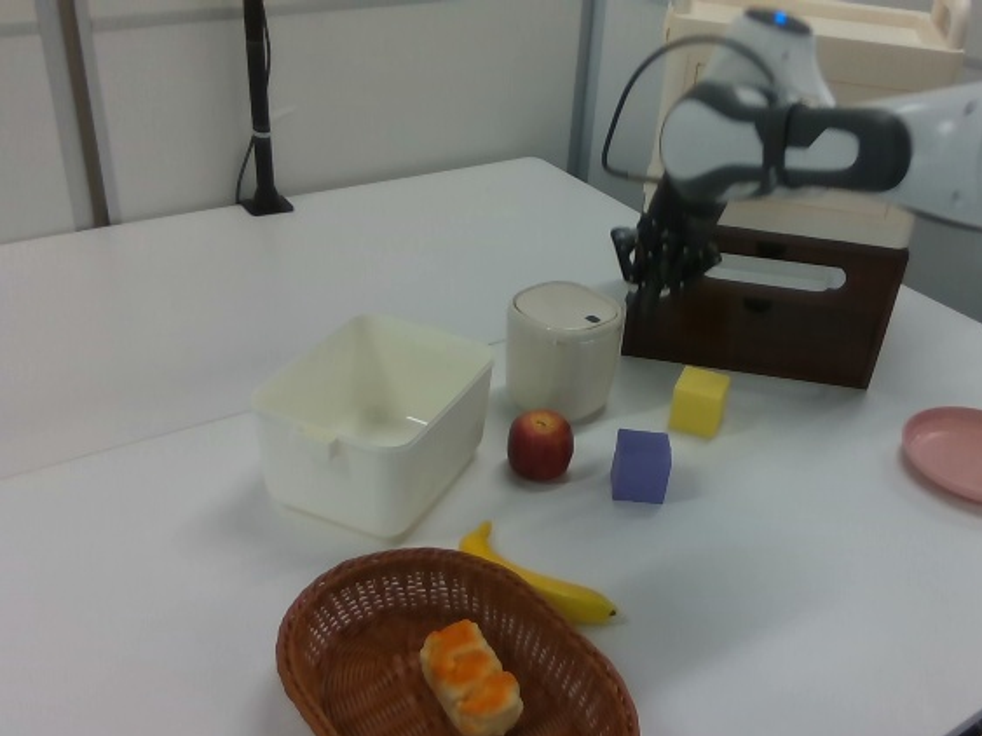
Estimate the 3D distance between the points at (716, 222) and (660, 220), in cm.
5.8
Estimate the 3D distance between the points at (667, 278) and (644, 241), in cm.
6.3
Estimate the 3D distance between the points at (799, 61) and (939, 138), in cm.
23.8
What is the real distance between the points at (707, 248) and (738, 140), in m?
0.303
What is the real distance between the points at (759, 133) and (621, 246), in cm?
30.0
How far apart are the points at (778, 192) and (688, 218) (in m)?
0.151
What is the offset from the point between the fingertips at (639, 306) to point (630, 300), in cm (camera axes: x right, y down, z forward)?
-1.1, -0.4, -1.8
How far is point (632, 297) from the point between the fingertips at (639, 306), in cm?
2.5
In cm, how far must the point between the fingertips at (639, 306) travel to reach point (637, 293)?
3.2
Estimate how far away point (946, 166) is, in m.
0.759
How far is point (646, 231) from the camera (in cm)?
113.1
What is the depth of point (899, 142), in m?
0.771
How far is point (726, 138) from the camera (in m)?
0.882
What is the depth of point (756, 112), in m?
0.861
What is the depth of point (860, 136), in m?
0.785
